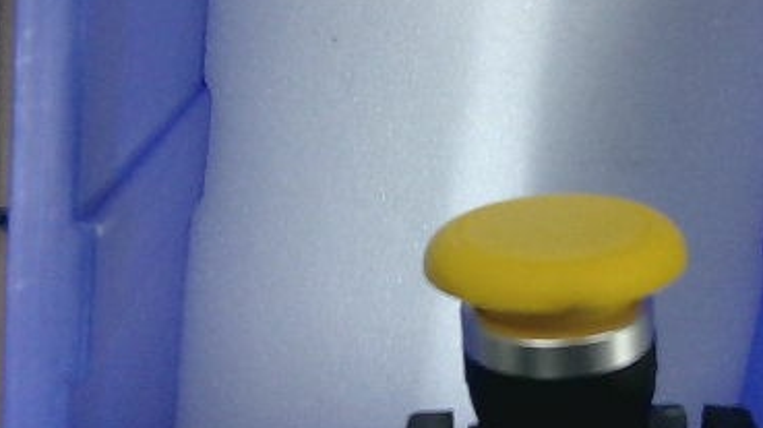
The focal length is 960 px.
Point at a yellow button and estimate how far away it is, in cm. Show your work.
Position in the image: (551, 255)
Edges: (424, 261), (684, 249)
Size in the image = √((684 - 424)² + (261 - 249)²) = 260 px
Real size ≈ 4.0 cm
Depth = focal length · real size / size in the image = 960 · 4.0 / 260 = 14.8 cm
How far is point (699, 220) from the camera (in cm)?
29.7
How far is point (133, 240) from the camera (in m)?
0.198
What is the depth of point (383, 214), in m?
0.284
